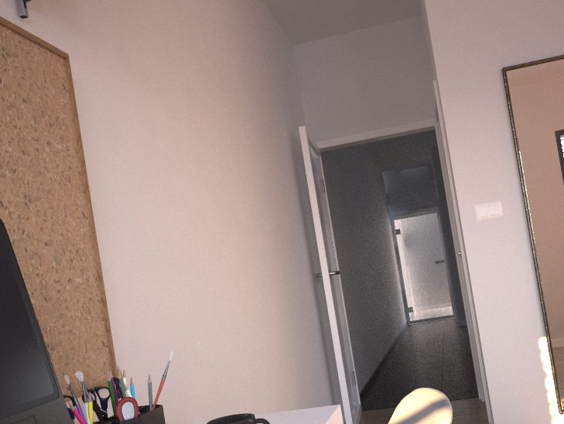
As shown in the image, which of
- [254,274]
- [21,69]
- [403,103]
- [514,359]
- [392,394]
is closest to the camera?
[21,69]

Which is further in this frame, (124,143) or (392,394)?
(392,394)

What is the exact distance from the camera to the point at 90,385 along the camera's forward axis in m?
1.56

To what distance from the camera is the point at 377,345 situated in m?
7.57

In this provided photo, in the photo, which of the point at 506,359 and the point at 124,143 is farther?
the point at 506,359

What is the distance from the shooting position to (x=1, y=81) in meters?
1.48

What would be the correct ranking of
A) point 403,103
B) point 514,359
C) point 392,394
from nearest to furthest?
point 514,359
point 403,103
point 392,394

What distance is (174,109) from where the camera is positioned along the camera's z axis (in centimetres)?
260

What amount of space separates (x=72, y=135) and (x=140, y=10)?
35.4 inches

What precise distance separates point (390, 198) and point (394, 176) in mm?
432

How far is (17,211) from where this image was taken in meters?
1.43

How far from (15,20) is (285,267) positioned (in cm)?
243

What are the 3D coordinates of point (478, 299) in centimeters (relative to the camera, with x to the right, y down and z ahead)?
(106, 47, 365)

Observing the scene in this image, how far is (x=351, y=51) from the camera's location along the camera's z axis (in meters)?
5.40

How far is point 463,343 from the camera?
848cm

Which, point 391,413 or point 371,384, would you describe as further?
point 371,384

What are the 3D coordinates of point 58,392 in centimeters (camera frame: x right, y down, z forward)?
(-37, 30, 114)

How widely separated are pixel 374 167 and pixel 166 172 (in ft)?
30.3

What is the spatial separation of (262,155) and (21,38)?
2.31 m

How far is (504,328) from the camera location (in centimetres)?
361

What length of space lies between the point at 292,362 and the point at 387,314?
601cm

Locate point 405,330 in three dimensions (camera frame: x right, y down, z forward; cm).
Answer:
(214, 205, 1172)

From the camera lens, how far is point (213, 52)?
3271 millimetres
